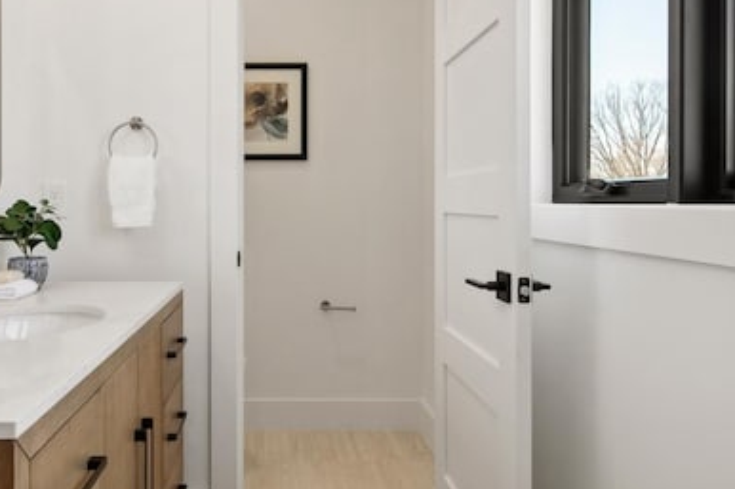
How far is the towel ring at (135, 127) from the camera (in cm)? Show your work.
Opposite edges: (106, 141), (158, 141)
Actual size ≈ 17.3 cm
Apparent size = 158 - 106 = 52 px
Focal length ≈ 660 px
Depth = focal length · actual size / apparent size = 660 · 17.3 / 52 = 219.6 cm
